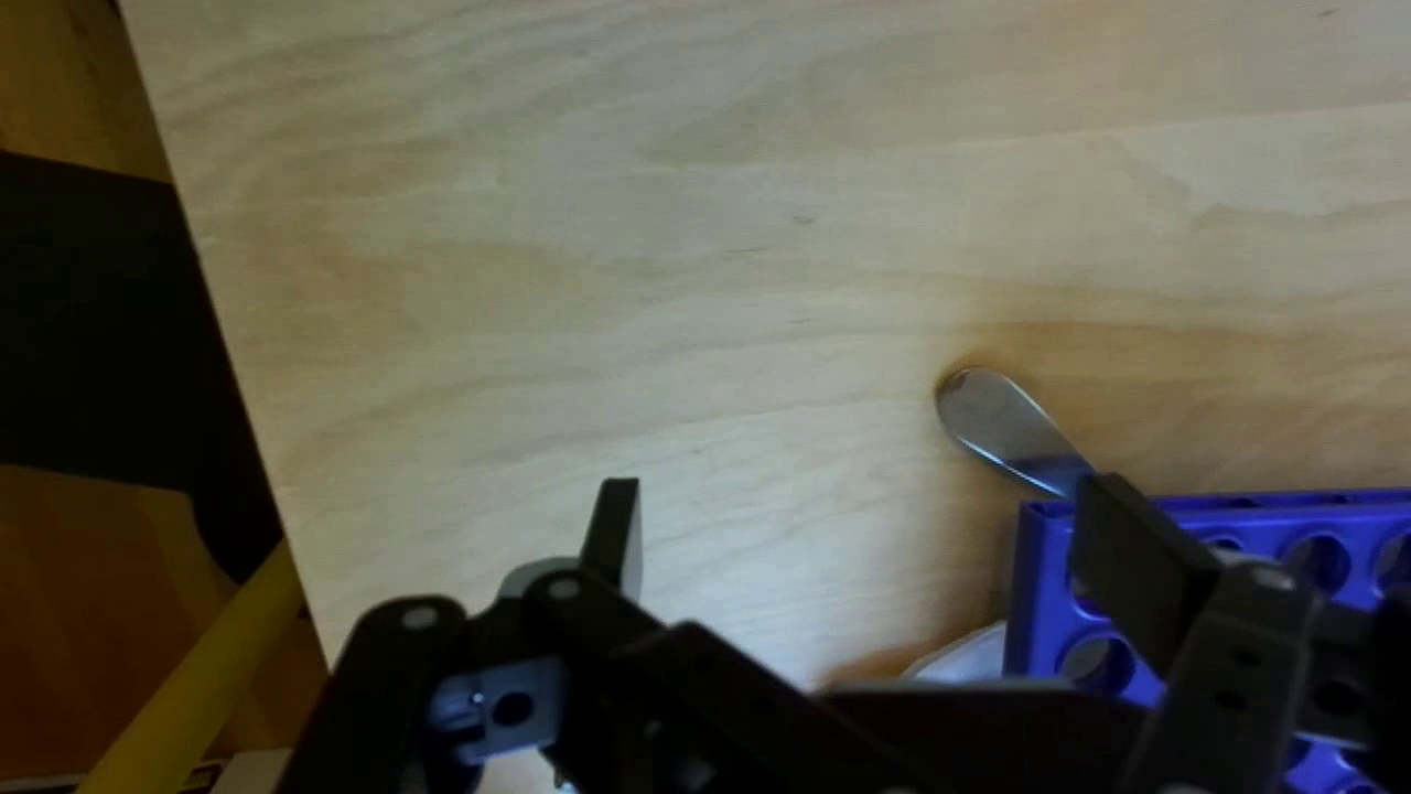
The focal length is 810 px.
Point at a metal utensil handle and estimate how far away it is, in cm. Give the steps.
Pixel: (998, 426)
Edge pixels: (989, 463), (1036, 401)
Size in pixels = √((1036 − 989)² + (463 − 401)²) = 78 px
Physical size ≈ 2.5 cm
Depth = focal length × physical size ÷ size in pixels = 810 × 2.5 ÷ 78 = 26.0 cm
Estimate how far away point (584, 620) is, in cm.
10.7
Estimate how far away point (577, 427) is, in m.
0.262
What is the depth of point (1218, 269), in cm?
25.4
